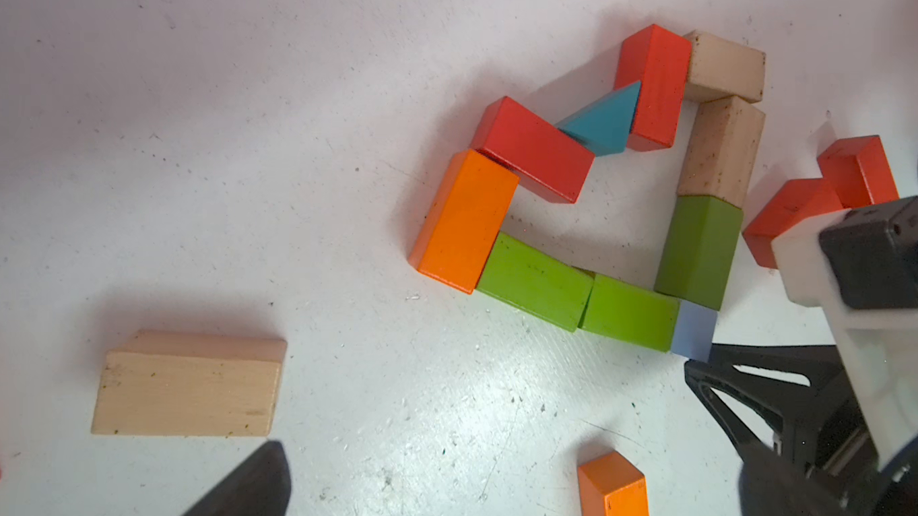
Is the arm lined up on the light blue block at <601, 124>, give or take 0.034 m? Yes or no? no
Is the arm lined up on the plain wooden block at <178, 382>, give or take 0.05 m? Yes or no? no
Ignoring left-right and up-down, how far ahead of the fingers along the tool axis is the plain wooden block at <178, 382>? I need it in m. 0.064 m from the fingertips.
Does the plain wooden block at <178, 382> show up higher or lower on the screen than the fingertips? The plain wooden block at <178, 382> is higher in the shot.
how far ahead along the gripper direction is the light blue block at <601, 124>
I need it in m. I'd say 0.169 m.
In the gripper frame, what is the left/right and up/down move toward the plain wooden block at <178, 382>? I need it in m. The gripper should go 0.126 m to the left and 0.045 m down.
